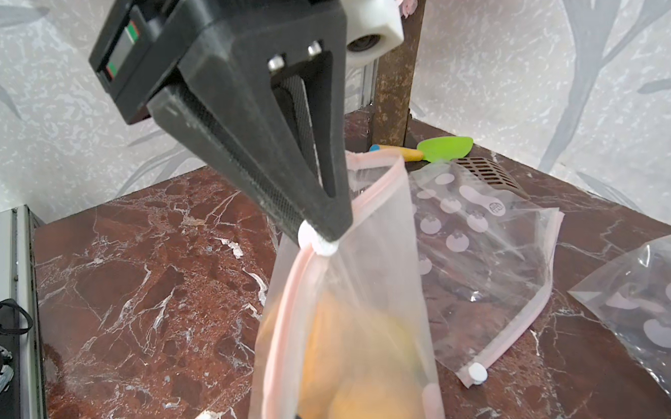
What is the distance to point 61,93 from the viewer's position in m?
0.47

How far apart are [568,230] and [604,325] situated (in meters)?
0.14

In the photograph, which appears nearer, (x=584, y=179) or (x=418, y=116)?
(x=584, y=179)

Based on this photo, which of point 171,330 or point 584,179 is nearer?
point 171,330

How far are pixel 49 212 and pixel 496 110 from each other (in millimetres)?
789

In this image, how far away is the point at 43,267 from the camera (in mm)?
389

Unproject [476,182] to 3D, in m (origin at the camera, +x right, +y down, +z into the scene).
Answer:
(0.190, -0.033, 0.520)

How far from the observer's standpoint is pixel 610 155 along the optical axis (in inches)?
21.97

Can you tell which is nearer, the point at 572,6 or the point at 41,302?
the point at 41,302

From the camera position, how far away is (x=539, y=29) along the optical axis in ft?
1.88

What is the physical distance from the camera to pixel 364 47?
0.20 m

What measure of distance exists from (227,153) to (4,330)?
38.3cm

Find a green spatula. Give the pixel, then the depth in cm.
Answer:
(444,147), 62.7 cm

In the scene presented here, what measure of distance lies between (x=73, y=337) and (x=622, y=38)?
2.418 ft

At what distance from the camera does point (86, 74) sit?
478mm

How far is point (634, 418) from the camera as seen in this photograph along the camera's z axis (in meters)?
0.31

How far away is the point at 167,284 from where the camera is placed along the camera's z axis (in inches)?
14.99

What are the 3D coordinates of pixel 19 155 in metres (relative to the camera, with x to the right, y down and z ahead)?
(-0.486, -0.079, 0.459)
